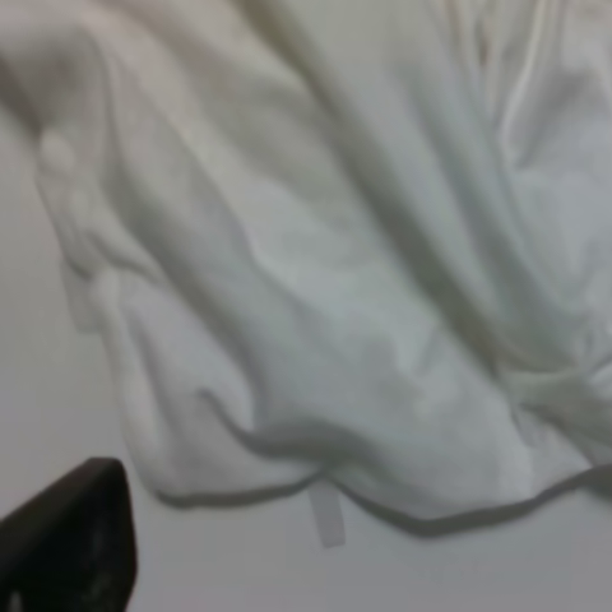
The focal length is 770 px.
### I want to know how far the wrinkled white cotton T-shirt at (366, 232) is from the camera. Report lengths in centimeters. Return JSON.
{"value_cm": 29.7}

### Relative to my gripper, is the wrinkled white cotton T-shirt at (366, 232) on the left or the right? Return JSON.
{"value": "left"}

